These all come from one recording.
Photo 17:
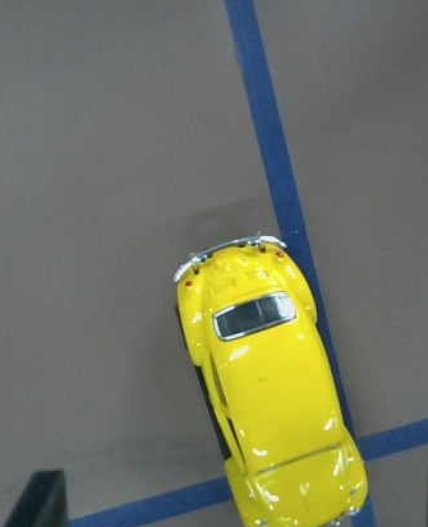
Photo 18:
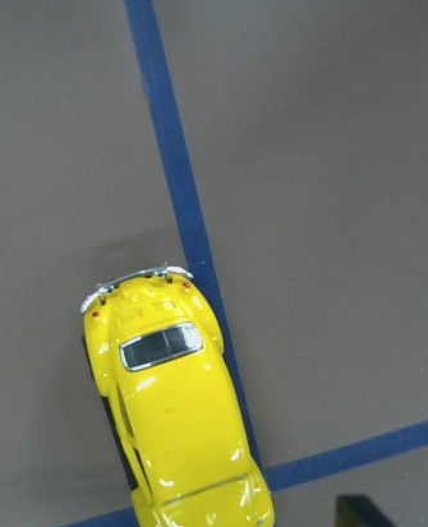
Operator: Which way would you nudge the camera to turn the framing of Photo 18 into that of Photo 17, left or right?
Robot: Left.
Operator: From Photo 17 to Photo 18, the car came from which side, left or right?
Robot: Right.
